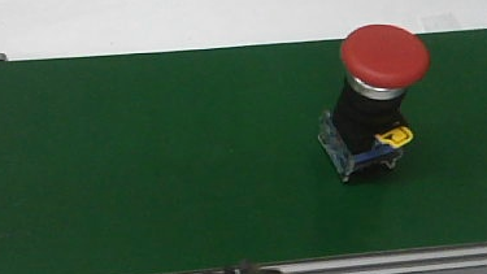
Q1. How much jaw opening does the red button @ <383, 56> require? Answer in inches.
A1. 1.5

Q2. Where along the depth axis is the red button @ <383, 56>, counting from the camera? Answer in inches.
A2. 10.9

